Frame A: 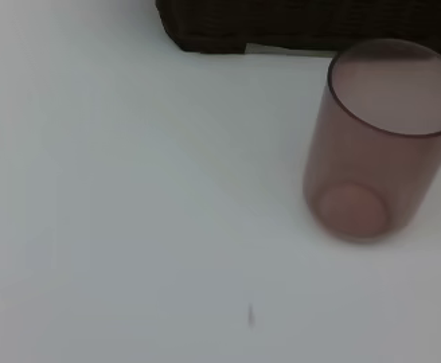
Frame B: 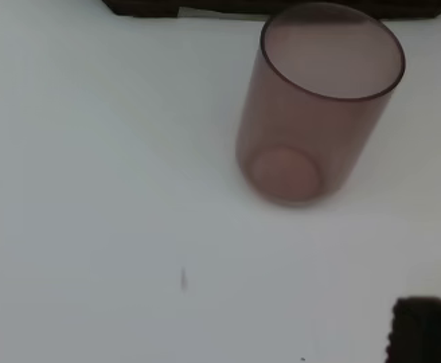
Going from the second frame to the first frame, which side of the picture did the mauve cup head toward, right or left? right
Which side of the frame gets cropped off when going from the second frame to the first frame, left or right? right
